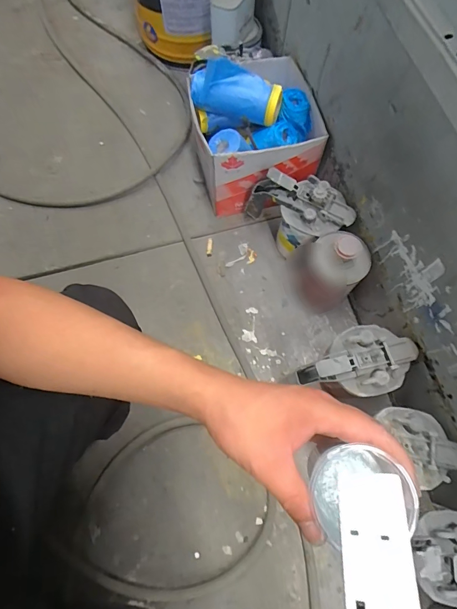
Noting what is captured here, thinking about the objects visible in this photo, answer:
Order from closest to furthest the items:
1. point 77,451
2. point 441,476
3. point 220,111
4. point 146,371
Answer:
point 146,371
point 77,451
point 441,476
point 220,111

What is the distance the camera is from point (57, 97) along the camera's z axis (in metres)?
0.904

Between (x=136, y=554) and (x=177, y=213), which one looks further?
(x=177, y=213)

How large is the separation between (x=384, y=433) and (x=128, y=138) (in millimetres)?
830

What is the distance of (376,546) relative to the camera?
0.589 ft

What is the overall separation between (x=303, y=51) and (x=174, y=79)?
1.321 ft

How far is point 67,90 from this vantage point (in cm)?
89.9

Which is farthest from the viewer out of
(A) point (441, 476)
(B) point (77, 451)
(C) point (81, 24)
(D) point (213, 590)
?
(C) point (81, 24)

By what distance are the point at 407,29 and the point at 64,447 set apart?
0.549 metres

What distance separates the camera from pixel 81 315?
0.979 feet

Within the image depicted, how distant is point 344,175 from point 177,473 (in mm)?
584

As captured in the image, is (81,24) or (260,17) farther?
(81,24)

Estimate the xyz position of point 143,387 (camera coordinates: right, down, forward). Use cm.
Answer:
(-6.5, 6.4, 27.9)

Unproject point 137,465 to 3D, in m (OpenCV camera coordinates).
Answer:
(-0.155, 0.276, 0.625)

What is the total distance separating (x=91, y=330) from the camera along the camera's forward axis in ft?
0.953

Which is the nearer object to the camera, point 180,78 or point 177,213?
point 177,213

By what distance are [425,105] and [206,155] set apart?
357 mm

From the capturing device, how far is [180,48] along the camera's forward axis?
34.86 inches

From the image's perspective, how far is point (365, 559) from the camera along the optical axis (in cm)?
17.8

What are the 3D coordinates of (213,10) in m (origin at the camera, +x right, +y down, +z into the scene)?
(-0.029, -0.583, 0.724)

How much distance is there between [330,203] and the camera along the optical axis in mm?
620

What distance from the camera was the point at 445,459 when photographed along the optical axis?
19.72 inches
